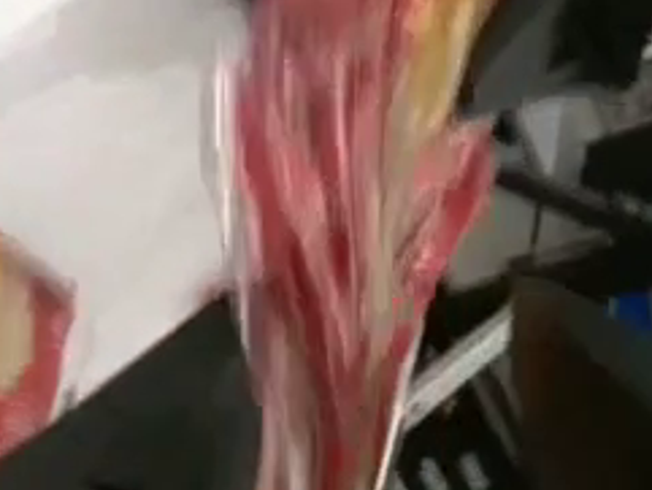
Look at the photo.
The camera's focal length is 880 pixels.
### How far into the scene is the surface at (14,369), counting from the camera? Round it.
It's 38 centimetres away.

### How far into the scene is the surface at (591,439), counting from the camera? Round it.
It's 8 centimetres away.

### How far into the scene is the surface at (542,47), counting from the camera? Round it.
It's 21 centimetres away.

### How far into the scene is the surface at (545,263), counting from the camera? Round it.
It's 75 centimetres away.

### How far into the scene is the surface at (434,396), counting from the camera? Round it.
It's 74 centimetres away.

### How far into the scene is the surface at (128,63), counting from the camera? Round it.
It's 52 centimetres away.

